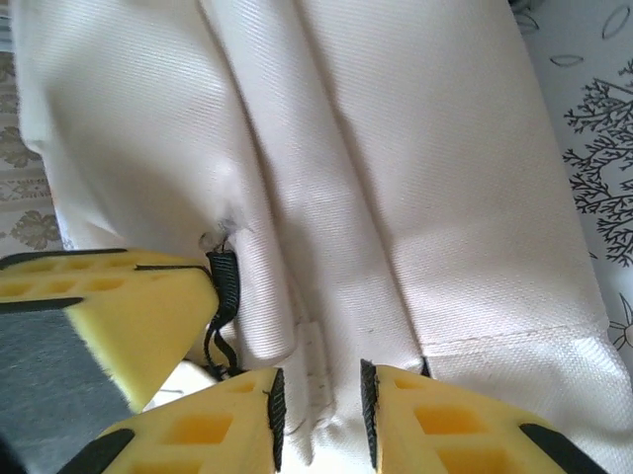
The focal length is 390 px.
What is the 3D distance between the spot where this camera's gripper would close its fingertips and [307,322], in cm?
3.2

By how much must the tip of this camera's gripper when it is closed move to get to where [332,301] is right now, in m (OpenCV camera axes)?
(0.003, -0.015, 0.027)

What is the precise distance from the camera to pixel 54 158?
6.09 inches

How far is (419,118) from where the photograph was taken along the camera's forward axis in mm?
101

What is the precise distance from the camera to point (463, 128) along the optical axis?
97mm

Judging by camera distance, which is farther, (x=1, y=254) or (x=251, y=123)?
(x=1, y=254)

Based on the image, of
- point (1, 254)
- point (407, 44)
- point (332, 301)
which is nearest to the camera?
point (407, 44)

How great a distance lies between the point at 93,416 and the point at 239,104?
94 mm

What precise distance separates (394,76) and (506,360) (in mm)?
86

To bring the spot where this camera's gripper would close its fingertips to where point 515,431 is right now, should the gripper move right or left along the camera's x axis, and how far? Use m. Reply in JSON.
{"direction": "right", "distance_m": 0.030}

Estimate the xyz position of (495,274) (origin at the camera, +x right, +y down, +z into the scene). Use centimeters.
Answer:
(4.9, 1.0, 10.7)

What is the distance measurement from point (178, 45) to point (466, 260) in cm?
10.4

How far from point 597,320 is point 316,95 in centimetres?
9.9

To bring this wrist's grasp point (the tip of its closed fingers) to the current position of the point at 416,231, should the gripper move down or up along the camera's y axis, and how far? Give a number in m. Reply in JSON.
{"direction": "up", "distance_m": 0.037}

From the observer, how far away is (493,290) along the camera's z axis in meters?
0.108

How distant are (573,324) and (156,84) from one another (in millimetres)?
138

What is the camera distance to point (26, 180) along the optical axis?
648 millimetres

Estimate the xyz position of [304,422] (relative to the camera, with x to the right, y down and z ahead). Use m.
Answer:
(-0.005, 0.060, 0.125)

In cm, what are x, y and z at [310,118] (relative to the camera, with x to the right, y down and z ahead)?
(-0.3, -3.3, 11.0)

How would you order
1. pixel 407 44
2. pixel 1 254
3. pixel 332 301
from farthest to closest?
pixel 1 254, pixel 332 301, pixel 407 44

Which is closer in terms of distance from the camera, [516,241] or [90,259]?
[516,241]

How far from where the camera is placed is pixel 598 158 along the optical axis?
4.11 inches

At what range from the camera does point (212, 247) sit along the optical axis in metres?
0.121

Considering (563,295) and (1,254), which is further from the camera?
(1,254)

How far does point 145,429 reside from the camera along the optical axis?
6.4 cm

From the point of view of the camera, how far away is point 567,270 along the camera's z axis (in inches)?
4.06

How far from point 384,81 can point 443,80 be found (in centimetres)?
1.6
